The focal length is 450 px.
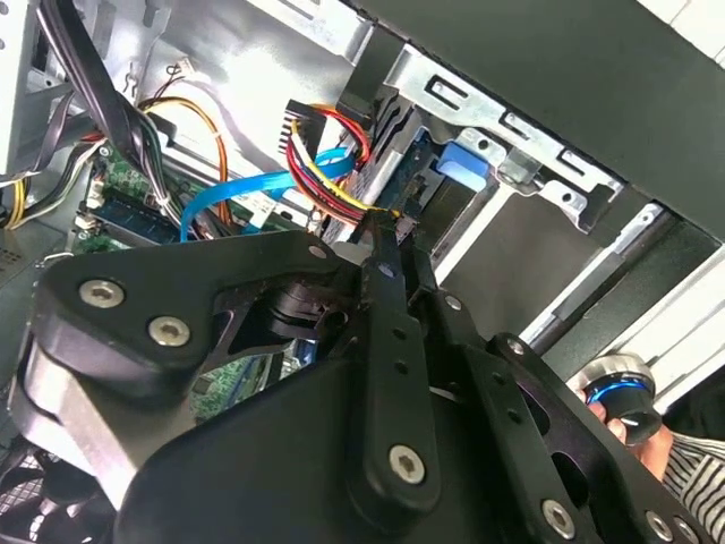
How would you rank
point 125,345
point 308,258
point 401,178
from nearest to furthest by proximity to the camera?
point 125,345
point 308,258
point 401,178

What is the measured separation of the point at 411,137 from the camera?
15.8cm

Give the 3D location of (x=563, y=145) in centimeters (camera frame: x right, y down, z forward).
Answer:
(6.1, -3.7, 13.3)

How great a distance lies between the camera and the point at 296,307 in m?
0.11

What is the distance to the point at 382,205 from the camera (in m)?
0.17

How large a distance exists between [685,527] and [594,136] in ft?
0.32

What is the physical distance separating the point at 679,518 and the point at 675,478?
2.582 feet

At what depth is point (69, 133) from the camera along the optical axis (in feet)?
0.80

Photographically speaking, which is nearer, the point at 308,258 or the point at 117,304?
the point at 117,304

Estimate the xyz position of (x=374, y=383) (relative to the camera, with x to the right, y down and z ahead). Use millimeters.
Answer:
(2, 19, 74)

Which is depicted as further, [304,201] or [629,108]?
[304,201]

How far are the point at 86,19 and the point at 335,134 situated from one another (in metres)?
0.14

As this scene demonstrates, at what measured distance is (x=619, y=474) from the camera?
87mm

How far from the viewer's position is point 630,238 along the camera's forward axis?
151 mm

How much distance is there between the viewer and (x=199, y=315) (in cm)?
7.5

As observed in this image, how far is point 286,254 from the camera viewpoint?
104 millimetres

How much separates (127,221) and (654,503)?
31.0 cm

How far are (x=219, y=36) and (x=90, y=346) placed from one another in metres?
0.26

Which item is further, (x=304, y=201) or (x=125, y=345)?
(x=304, y=201)

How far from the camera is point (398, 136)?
173 mm

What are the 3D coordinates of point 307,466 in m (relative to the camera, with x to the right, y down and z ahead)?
(-0.008, 0.028, 0.064)

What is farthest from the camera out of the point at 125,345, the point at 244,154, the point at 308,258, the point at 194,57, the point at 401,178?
the point at 244,154

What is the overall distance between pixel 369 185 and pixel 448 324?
72 millimetres
